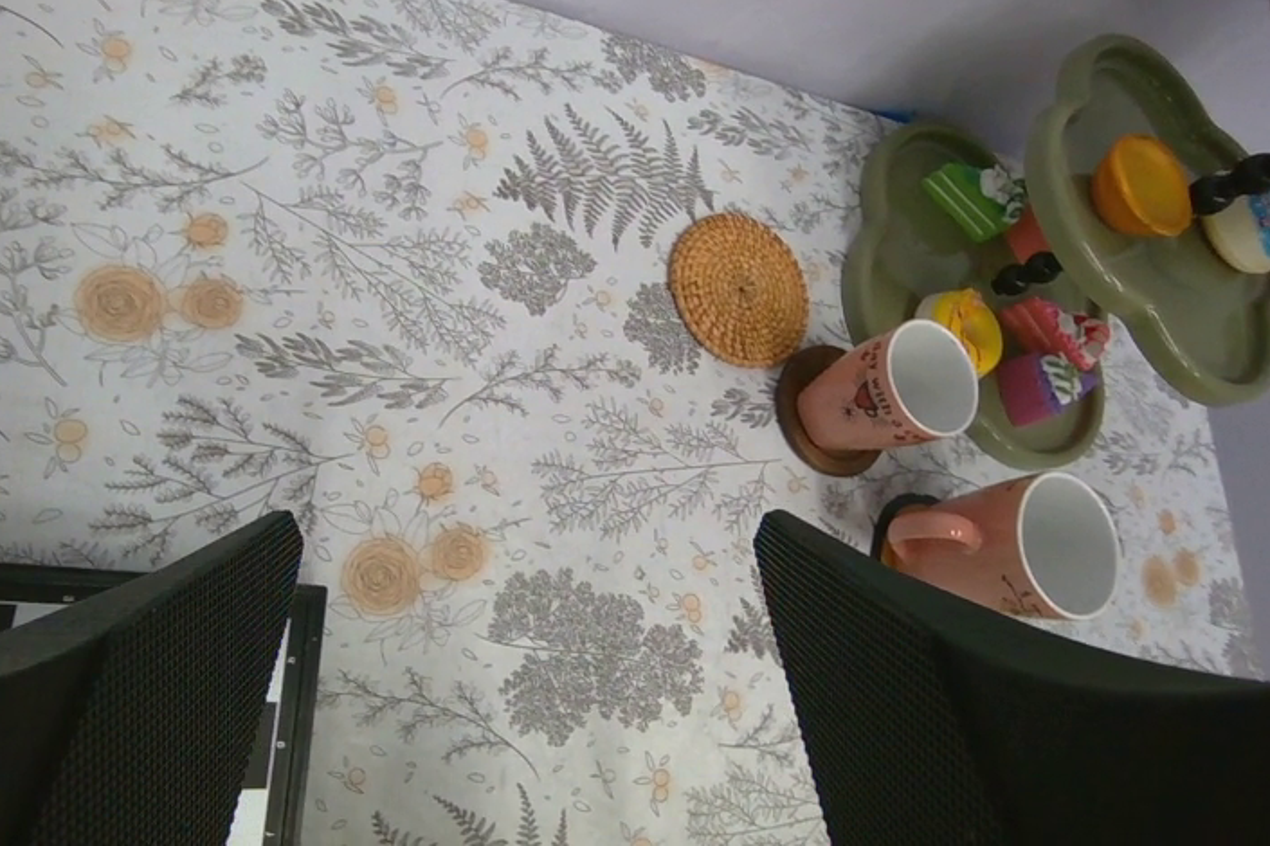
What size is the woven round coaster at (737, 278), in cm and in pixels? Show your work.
Actual span ~ 10.6 cm
Opposite edges: (714, 216), (764, 367)
Span in the image = sqrt((764 - 714)**2 + (367 - 216)**2) = 159 px
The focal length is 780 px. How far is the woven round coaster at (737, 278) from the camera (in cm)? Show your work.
Depth = focal length * actual span / span in the image = 780 * 10.6 / 159 = 52.0 cm
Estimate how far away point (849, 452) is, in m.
0.508
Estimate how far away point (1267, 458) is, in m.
0.695
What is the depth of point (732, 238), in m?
0.517
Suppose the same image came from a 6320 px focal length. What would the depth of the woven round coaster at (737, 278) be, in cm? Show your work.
Depth = focal length * actual span / span in the image = 6320 * 10.6 / 159 = 421.3 cm
